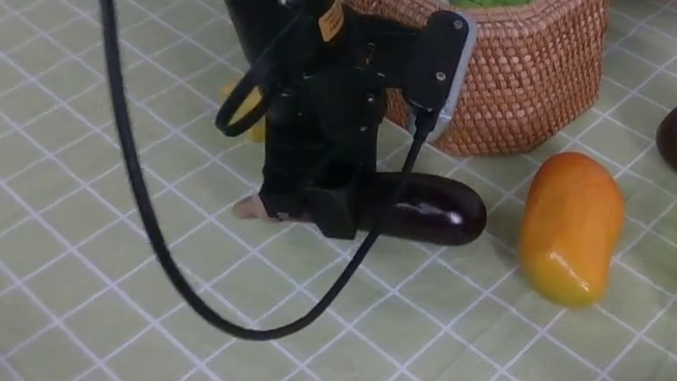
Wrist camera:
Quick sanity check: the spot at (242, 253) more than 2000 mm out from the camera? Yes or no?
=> No
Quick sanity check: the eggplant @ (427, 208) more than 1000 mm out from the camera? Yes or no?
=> No
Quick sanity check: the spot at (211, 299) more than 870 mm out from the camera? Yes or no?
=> No
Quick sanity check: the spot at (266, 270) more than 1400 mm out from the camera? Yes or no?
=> No
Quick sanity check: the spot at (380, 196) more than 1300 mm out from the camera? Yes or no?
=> No
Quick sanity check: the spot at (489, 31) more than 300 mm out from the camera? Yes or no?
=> Yes
